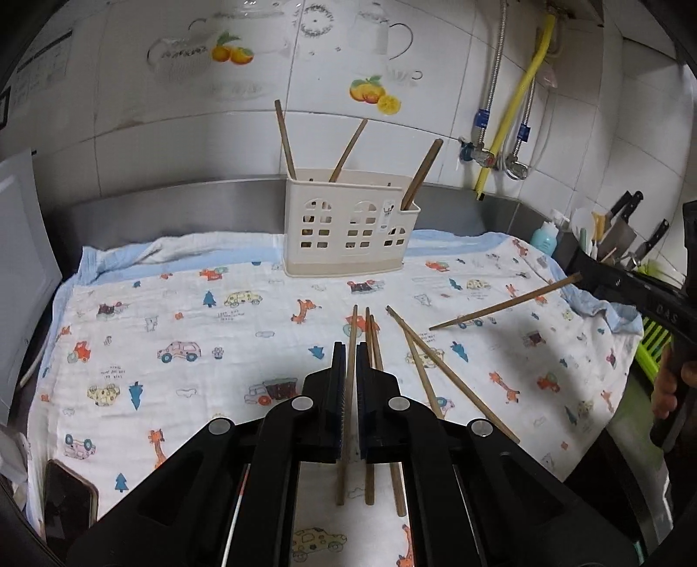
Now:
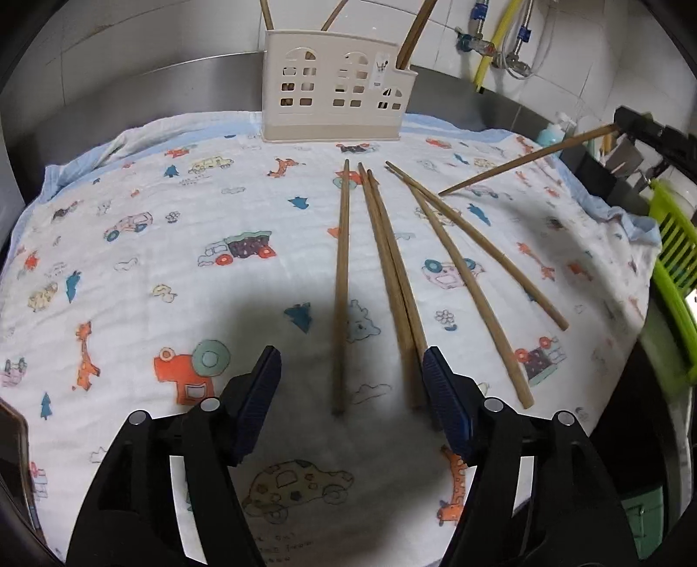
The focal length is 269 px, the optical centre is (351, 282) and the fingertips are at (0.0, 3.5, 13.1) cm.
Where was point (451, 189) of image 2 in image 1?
[440, 326]
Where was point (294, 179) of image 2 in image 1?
[313, 326]
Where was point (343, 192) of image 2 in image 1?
[351, 341]
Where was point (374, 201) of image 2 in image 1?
[373, 350]
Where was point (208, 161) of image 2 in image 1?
[240, 294]
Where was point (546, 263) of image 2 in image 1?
[513, 387]
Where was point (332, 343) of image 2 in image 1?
[338, 463]
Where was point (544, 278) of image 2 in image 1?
[508, 402]
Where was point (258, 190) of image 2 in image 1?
[285, 336]
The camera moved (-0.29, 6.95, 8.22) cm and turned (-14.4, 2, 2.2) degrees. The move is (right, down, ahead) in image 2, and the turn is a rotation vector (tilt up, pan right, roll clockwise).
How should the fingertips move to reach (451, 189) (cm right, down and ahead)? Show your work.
In image 1: (440, 326)
Lens distortion: too large to triangulate
Estimated depth ≈ 25.7 cm
Right of the camera ≈ 10.6 cm
Down from the camera ≈ -9.8 cm
Offset = (right, down, depth) − fingertips = (10.6, -9.8, 25.7) − (0.0, 3.5, 13.1) = (10.6, -13.3, 12.6) cm
Between the fingers? no
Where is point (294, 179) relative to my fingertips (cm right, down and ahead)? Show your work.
In image 1: (313, 326)
Lens distortion: too large to triangulate
Estimated depth ≈ 23.3 cm
Right of the camera ≈ -5.3 cm
Down from the camera ≈ -9.5 cm
Offset = (right, down, depth) − fingertips = (-5.3, -9.5, 23.3) − (0.0, 3.5, 13.1) = (-5.3, -13.0, 10.2) cm
Between the fingers? no
